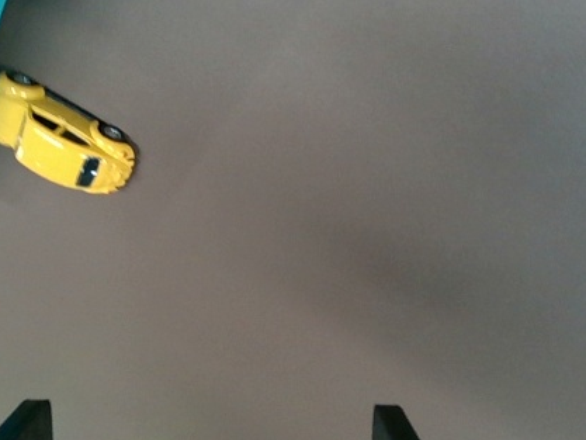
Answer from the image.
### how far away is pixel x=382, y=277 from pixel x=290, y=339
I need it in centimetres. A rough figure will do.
Approximately 9 centimetres.

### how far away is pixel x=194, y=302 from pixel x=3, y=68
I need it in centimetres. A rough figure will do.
Approximately 22 centimetres.

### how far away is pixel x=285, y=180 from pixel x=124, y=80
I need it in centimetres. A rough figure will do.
Approximately 12 centimetres.

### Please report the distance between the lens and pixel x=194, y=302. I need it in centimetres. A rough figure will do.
Approximately 42 centimetres.

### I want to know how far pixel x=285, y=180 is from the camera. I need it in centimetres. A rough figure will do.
Approximately 37 centimetres.

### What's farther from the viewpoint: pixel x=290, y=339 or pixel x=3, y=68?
Pixel x=290, y=339.

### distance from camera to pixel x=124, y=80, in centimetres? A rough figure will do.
Approximately 35 centimetres.

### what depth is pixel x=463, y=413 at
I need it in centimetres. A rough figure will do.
Approximately 44 centimetres.

